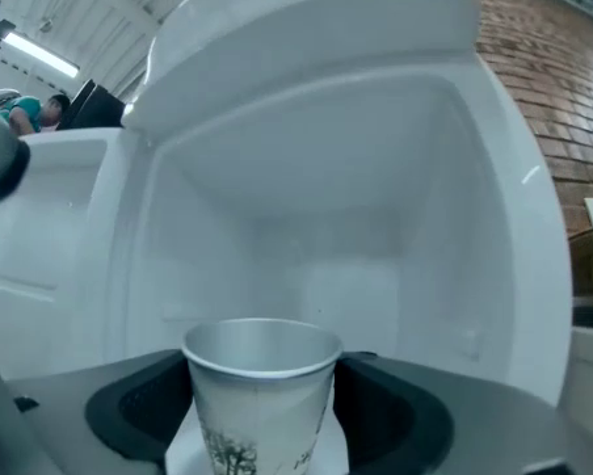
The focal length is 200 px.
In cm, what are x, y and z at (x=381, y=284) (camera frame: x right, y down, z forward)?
(10.1, 5.3, 22.7)

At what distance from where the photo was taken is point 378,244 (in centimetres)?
23.9

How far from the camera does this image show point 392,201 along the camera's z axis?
0.237 meters

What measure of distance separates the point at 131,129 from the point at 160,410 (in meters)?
0.231

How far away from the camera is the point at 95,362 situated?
8.8cm

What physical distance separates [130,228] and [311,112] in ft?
0.579

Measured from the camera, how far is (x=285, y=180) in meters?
0.213

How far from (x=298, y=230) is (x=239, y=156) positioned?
0.128m

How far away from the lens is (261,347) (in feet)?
0.311

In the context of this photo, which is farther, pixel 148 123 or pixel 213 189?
pixel 213 189

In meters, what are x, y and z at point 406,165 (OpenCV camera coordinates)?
(0.111, -0.072, 0.189)

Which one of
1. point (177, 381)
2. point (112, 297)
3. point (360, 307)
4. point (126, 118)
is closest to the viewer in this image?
point (177, 381)

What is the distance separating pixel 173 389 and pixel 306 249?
0.220 metres

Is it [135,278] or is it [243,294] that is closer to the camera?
[135,278]

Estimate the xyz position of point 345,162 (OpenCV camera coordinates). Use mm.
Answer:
(49, -73, 190)

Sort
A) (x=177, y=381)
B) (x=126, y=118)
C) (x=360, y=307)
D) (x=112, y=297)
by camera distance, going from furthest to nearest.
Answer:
(x=360, y=307) > (x=126, y=118) > (x=112, y=297) > (x=177, y=381)

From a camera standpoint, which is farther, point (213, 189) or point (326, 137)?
point (213, 189)

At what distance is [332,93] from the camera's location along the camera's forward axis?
132 millimetres

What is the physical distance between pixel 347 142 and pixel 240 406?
0.642 feet

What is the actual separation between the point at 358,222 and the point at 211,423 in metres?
0.244

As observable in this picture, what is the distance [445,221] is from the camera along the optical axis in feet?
0.579

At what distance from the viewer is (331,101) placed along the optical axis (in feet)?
0.451

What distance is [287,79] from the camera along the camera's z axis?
0.129 m
